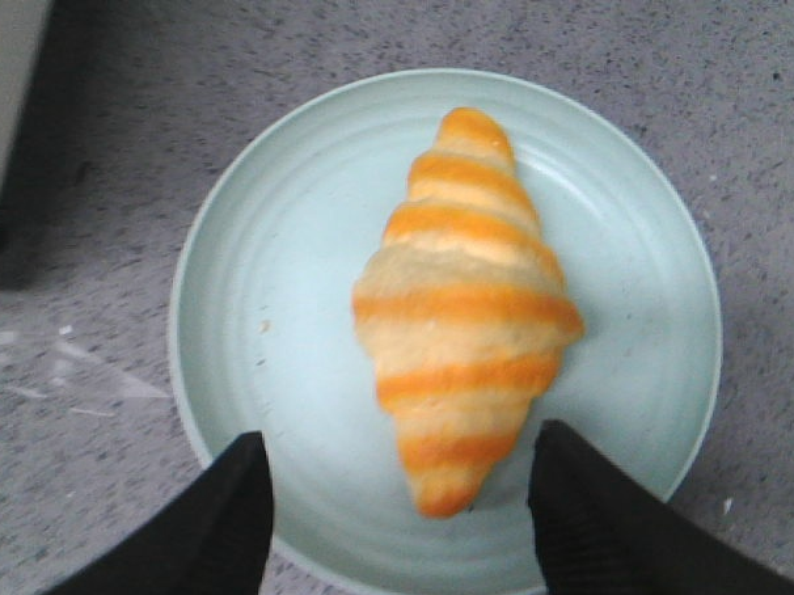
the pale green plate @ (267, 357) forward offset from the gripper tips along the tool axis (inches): 5.3
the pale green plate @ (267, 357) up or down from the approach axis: down
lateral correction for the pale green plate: left
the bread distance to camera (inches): 8.5
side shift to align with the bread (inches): 0.8 to the right
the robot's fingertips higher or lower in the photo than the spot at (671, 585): higher
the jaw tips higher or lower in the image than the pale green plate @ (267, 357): lower
